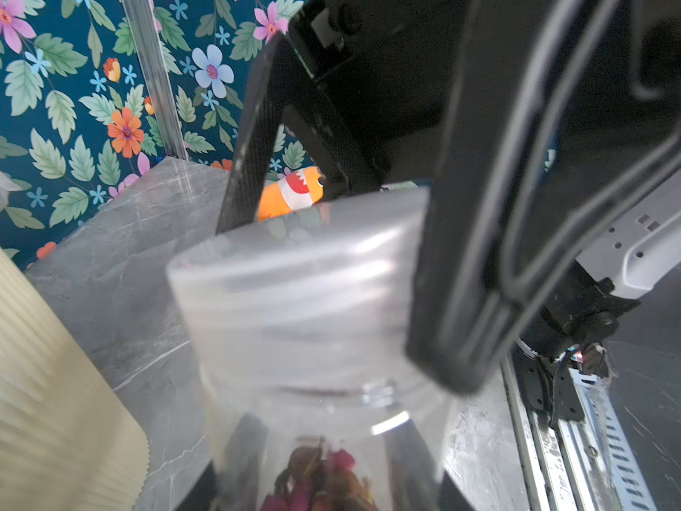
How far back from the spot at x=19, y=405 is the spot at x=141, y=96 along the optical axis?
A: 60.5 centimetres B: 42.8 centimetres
B

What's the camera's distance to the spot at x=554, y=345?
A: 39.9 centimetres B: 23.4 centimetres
A

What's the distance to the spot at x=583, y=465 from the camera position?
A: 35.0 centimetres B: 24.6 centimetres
A

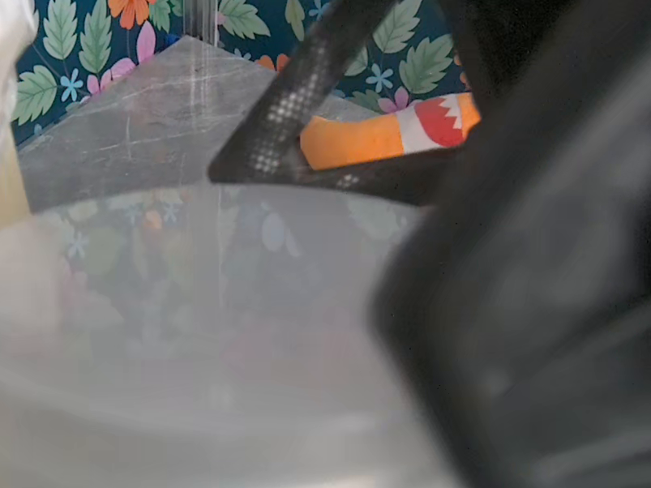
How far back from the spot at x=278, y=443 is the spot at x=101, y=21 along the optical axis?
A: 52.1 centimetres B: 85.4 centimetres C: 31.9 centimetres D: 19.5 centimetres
A

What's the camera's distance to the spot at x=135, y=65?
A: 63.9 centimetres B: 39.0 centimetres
A

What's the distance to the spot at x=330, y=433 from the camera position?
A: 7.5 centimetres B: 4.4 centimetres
B

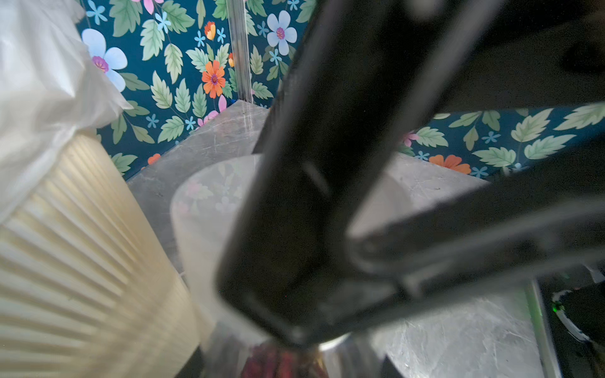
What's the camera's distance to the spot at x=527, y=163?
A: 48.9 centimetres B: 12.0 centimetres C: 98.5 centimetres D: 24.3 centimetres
A

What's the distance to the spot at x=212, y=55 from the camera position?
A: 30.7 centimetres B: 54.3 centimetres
B

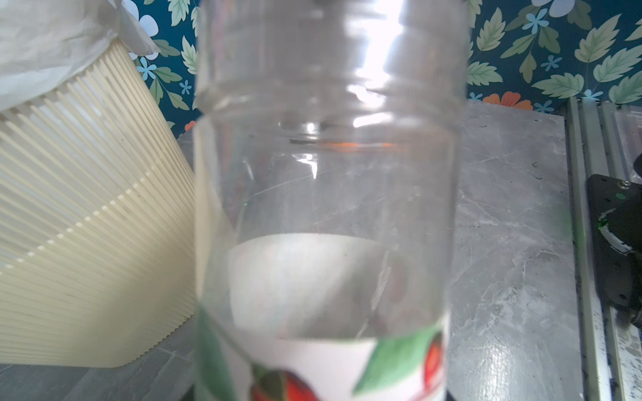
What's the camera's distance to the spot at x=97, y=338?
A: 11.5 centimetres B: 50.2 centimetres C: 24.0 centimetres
C

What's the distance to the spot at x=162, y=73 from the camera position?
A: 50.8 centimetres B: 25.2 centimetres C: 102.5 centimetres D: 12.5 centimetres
A

